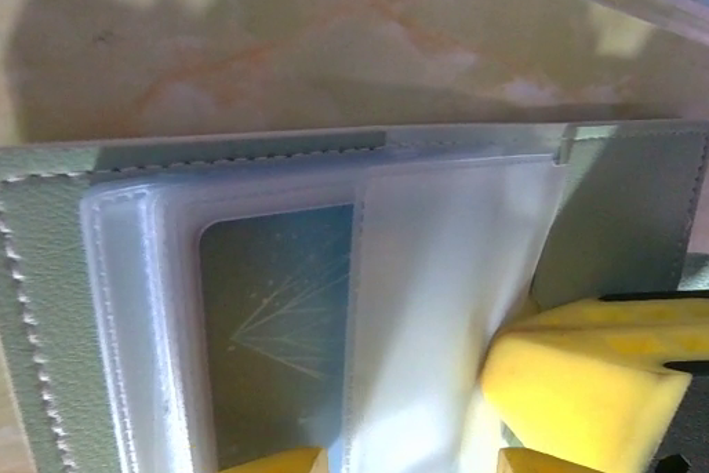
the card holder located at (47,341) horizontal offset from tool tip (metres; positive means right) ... -0.052
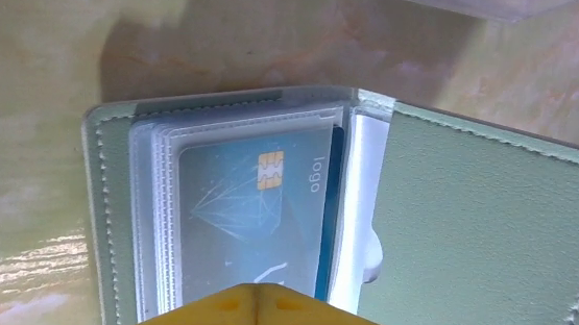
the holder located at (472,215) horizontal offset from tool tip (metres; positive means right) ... 0.051
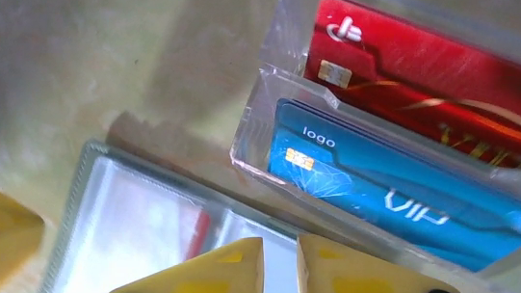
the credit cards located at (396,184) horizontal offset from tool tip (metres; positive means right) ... 0.039
